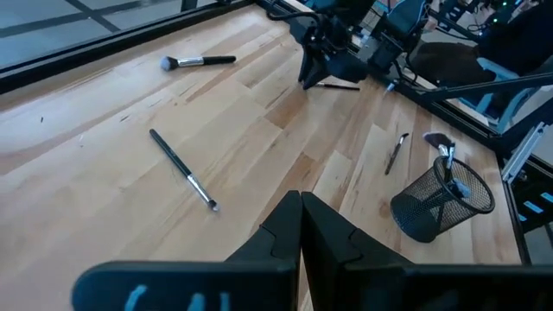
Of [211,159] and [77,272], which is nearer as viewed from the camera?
[77,272]

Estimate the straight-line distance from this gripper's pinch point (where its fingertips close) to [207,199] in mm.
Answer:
230

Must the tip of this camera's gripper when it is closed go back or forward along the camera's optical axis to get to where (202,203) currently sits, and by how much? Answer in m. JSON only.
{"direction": "forward", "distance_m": 0.208}

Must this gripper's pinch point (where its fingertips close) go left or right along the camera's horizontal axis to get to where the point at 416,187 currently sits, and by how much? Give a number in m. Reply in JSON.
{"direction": "right", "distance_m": 0.185}

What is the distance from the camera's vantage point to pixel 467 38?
66.86 inches

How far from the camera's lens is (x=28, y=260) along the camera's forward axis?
0.745 feet

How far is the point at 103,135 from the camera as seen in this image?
0.326m

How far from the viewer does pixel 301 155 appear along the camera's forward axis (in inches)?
16.92

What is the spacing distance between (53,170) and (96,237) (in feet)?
0.288

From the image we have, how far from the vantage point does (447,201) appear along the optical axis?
34.9 cm

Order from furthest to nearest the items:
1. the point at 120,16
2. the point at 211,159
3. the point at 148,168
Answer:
the point at 120,16, the point at 211,159, the point at 148,168

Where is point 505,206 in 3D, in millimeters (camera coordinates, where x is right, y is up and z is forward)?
(455, -95, 553)

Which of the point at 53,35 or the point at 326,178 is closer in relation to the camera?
the point at 326,178

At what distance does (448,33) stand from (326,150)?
1883 mm

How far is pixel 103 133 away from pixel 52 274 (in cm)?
16.1

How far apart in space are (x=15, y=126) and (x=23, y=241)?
13.6cm

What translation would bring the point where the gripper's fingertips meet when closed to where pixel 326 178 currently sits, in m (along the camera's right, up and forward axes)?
(0.061, -0.010, 0.307)

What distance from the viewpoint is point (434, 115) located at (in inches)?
27.77

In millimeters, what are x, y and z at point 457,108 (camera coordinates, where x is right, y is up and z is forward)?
(473, 133, 732)

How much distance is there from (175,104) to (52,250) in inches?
9.04

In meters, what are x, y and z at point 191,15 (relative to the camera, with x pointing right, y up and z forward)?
(-0.171, 0.283, 0.548)

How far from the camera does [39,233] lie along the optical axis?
242 mm

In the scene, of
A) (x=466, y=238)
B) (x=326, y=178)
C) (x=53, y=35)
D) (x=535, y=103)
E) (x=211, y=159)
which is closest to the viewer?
(x=211, y=159)

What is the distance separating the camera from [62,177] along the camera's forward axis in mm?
279

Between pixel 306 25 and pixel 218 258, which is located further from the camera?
pixel 306 25

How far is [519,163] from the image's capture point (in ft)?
2.062
